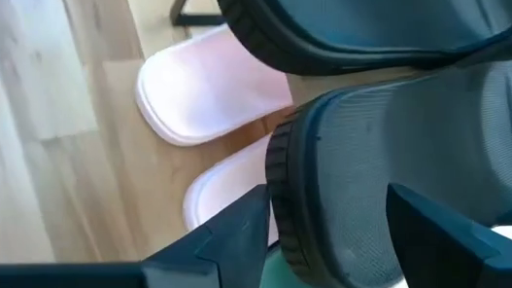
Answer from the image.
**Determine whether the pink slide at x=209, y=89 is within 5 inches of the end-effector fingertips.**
No.

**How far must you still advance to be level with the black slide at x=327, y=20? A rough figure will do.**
4 centimetres.

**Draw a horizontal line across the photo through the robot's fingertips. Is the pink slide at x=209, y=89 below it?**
No.

